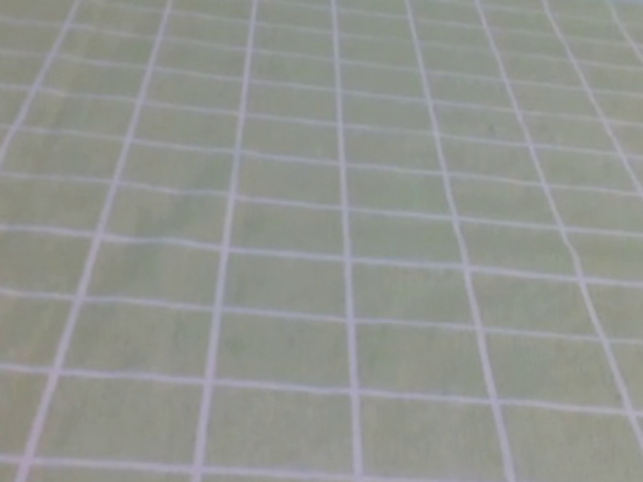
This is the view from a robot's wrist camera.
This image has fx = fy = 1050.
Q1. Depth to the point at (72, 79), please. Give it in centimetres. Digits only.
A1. 55.6

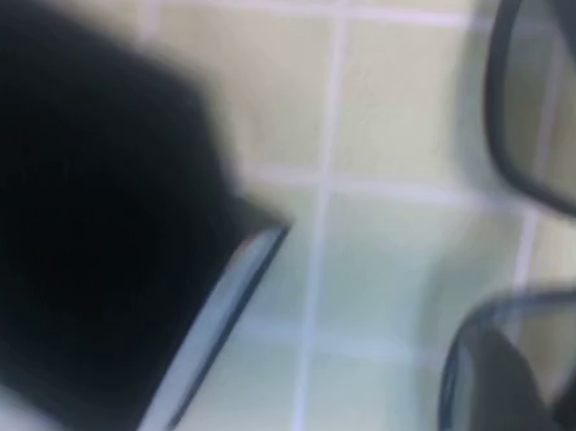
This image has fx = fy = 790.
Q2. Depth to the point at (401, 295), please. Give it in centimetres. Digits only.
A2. 19.1

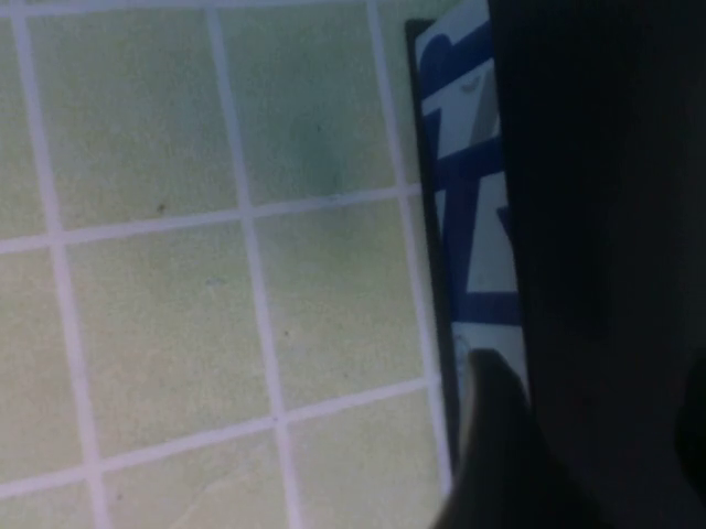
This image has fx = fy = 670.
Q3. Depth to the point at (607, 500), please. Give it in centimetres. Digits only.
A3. 13.7

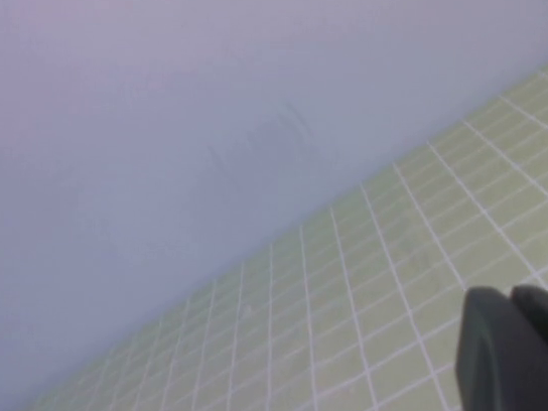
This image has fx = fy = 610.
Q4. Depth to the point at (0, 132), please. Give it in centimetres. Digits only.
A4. 77.2

